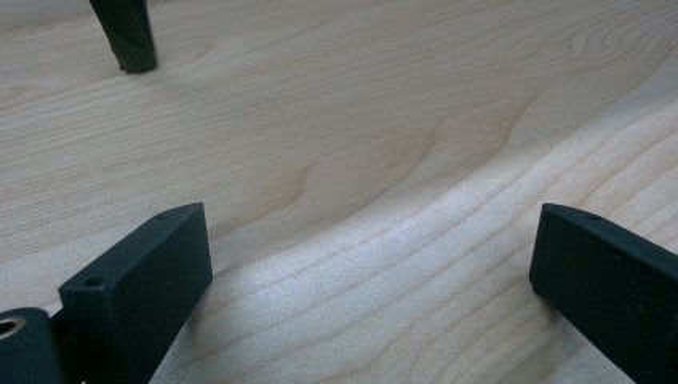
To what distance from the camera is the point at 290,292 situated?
0.288 ft

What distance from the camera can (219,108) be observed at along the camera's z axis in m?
0.13

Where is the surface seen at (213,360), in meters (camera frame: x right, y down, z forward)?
(-0.028, 0.038, 0.078)

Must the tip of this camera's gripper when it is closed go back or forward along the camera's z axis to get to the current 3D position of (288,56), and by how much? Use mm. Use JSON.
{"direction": "forward", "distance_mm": 40}

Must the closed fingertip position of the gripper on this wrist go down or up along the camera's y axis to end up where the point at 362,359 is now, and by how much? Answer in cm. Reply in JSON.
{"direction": "down", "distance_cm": 3.0}

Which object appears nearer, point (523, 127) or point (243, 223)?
point (243, 223)

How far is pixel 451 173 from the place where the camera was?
0.367ft

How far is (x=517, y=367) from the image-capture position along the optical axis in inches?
3.04

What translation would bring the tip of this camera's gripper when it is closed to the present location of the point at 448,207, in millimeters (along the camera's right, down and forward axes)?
(23, -3, -10)

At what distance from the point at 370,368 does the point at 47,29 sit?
21.4 centimetres

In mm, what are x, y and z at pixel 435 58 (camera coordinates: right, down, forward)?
(43, -59, 153)

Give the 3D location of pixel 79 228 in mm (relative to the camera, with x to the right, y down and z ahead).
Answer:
(-75, 10, 100)

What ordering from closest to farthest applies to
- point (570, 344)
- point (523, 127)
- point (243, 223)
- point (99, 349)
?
point (99, 349)
point (570, 344)
point (243, 223)
point (523, 127)

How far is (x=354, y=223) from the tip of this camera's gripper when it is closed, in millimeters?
14

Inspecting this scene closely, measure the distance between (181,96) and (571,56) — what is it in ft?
0.56

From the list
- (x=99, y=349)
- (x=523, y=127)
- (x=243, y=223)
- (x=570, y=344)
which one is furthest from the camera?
(x=523, y=127)

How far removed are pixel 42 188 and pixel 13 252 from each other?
2.3cm

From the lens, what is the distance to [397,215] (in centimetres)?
10.2

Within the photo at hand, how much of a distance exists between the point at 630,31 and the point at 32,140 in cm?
26.3

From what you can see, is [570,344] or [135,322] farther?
[570,344]

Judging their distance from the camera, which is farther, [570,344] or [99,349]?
[570,344]

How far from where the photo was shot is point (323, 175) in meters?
0.11

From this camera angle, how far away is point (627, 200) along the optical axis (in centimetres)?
10.6

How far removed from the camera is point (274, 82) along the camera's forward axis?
142mm

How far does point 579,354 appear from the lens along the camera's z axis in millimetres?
79

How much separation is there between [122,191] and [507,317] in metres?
0.12

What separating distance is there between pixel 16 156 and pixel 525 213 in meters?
0.17
